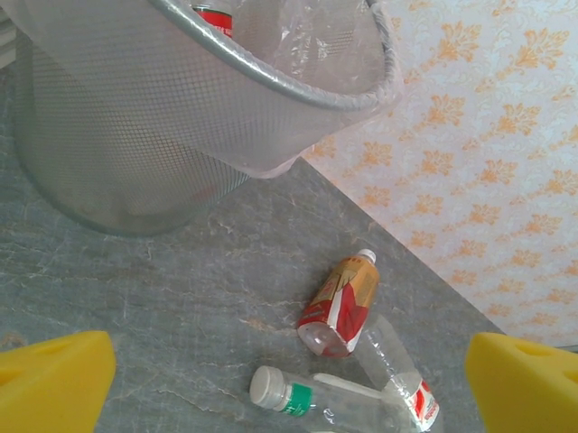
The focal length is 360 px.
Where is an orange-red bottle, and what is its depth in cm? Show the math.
Location: (341, 293)
Endpoints: (318, 291), (369, 312)
Size in the image = sqrt((369 - 318)^2 + (312 - 291)^2) = 55 px
Physical size ≈ 7.3 cm
Distance from the camera = focal length * physical size / size in the image = 360 * 7.3 / 55 = 47.8 cm
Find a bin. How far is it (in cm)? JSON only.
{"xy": [181, 117], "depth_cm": 20.1}
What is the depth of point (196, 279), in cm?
40.7
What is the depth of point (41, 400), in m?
0.069
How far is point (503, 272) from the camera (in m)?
0.714
